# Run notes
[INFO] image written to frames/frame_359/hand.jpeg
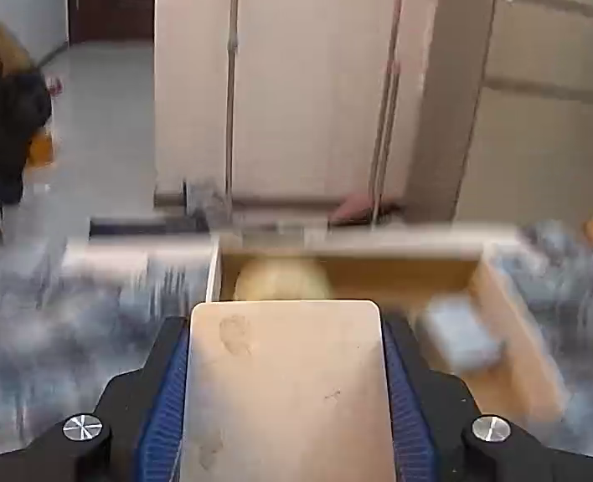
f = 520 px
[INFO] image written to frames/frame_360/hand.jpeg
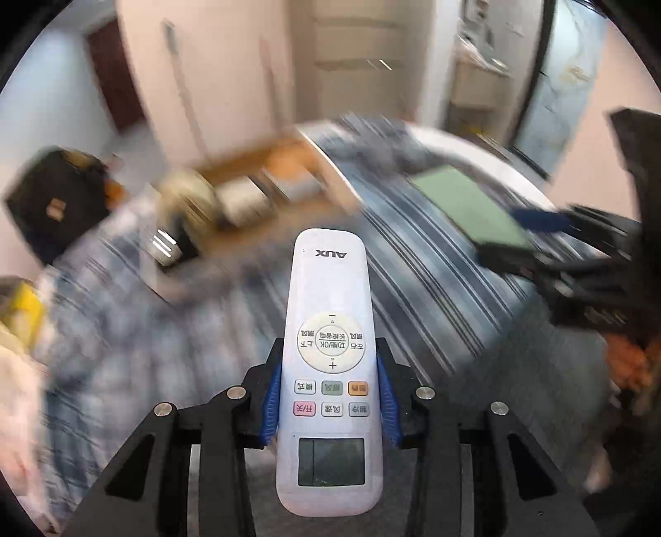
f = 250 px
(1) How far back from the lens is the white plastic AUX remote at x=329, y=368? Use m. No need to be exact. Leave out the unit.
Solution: 0.1
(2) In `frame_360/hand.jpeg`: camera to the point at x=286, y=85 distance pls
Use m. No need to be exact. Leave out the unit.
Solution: 1.3
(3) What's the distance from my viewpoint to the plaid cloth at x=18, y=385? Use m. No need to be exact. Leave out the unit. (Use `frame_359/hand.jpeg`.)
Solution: 0.3
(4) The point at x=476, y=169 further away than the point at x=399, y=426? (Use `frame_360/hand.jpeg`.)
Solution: Yes
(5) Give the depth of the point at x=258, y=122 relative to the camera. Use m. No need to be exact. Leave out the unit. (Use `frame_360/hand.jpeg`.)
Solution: 1.4
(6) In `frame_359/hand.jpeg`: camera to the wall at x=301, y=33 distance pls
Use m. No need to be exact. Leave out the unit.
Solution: 1.6
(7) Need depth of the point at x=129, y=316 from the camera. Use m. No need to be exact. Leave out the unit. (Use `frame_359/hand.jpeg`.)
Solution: 0.4
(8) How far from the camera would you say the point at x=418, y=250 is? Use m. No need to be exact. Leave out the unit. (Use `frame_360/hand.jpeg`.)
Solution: 0.3
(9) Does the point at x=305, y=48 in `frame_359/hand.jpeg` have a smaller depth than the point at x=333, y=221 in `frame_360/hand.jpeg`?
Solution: No
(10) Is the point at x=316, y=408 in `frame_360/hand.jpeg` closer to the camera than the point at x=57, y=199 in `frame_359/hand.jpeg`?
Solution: Yes
